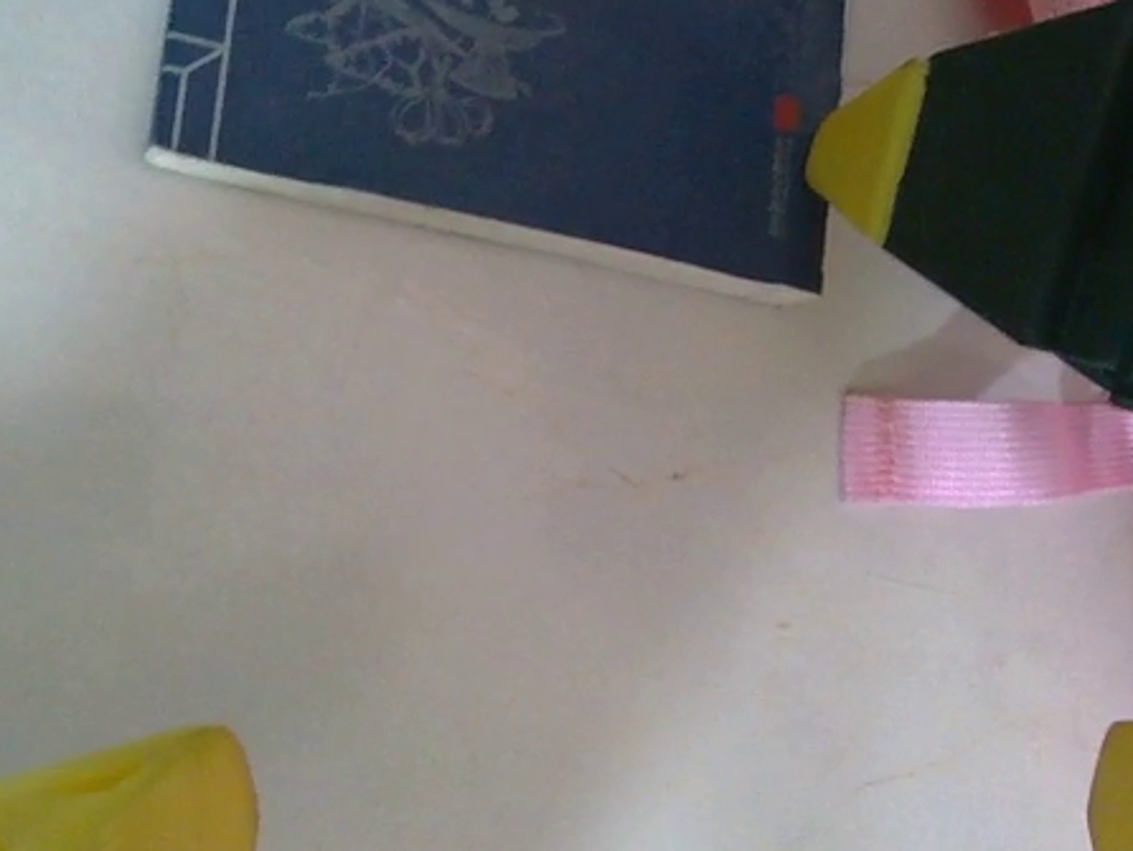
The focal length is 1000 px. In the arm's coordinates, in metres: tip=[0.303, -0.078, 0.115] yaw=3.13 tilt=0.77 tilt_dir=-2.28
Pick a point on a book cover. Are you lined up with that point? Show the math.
Book cover: pixel (509, 19)
Where the gripper would land if lowered straight down: (381, 646)
Offset right in the picture: about 0.019 m
Offset up in the picture: about 0.117 m
Picture right, in the arm's axes = (cos(yaw), sin(yaw)) = (cos(3.13), sin(3.13)) = (-1.000, 0.012)
Picture up, in the arm's axes = (-sin(yaw), cos(yaw)) = (-0.012, -1.000)
Move = offset right * picture right + offset up * picture up = 0.019 * (-1.000, 0.012) + 0.117 * (-0.012, -1.000) = (-0.020, -0.117) m
New position = tip + move = (0.303, -0.078) + (-0.020, -0.117) = (0.283, -0.195) m
Distance to move = sqrt((-0.020)^2 + (-0.117)^2) = 0.119 m
Lined up (within 0.02 m)? 0.119 >= 0.02, so no
